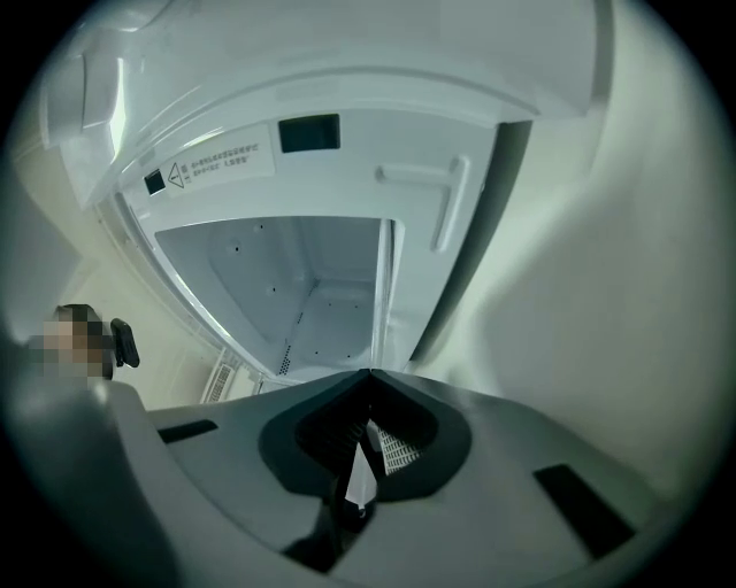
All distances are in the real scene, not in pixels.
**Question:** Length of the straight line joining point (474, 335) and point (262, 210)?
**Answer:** About 0.131 m

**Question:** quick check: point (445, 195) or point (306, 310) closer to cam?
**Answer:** Point (445, 195)

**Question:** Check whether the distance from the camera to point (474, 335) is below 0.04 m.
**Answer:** Nope

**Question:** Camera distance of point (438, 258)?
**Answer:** About 0.080 m

